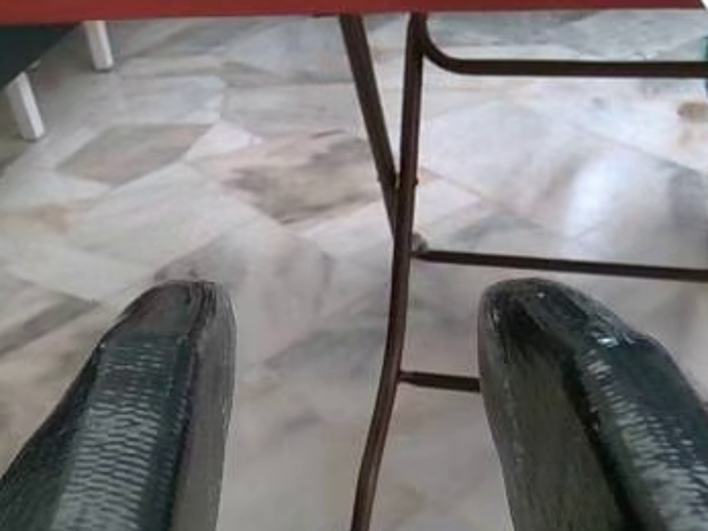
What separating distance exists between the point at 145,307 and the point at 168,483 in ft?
0.081

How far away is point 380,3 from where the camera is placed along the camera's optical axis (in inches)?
15.21

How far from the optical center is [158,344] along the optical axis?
7.1cm

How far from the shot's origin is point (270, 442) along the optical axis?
1.090 metres

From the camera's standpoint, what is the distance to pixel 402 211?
0.944 metres

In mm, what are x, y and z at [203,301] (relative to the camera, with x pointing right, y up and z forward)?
(-15, -3, 81)

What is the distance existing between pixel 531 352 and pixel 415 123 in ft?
2.856

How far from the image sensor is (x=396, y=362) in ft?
3.169

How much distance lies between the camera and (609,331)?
0.252ft

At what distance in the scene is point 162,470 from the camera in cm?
6.0

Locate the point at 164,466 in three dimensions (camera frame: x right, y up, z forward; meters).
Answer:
(-0.014, -0.015, 0.060)

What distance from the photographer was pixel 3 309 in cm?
133.4

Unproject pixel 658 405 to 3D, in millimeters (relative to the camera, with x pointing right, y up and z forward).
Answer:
(24, -11, 67)

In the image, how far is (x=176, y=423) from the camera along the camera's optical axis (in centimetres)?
6.3
